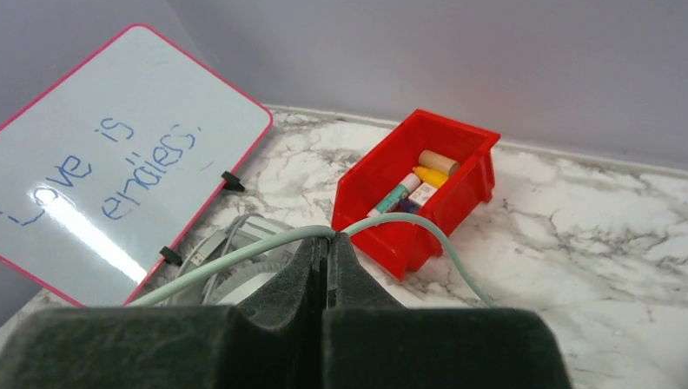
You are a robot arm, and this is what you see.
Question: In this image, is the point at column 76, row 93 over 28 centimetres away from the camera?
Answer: yes

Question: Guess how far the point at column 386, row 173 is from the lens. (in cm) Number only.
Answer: 47.3

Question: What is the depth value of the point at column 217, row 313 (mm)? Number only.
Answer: 34

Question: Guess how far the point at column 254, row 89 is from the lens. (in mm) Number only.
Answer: 823

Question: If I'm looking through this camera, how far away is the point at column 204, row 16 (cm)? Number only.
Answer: 72.6

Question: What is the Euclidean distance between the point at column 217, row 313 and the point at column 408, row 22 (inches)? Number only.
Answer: 18.9

